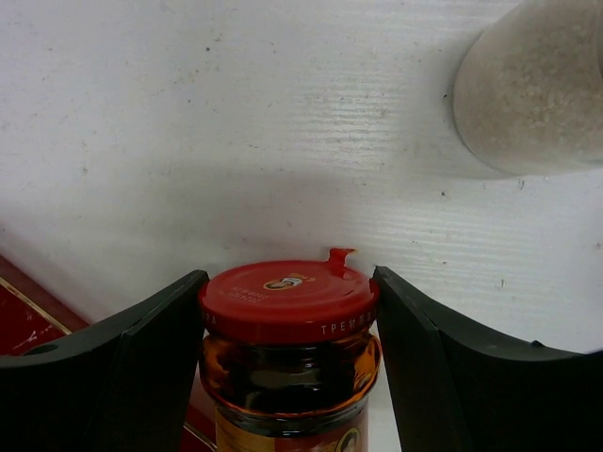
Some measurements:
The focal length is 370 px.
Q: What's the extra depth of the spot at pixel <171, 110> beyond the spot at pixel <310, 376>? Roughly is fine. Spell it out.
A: Fifty millimetres.
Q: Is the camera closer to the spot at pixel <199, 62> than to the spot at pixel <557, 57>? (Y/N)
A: N.
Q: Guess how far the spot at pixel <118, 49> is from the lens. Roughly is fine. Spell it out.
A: One hundred fifty-nine millimetres.
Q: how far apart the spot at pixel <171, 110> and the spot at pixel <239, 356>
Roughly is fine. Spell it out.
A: One hundred ten millimetres.
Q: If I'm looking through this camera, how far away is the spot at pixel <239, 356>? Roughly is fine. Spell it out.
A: One hundred fifteen millimetres.
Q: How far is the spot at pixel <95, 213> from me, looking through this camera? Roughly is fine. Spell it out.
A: One hundred seventy-one millimetres.
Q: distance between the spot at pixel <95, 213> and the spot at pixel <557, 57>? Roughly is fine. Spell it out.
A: One hundred eighty-three millimetres.
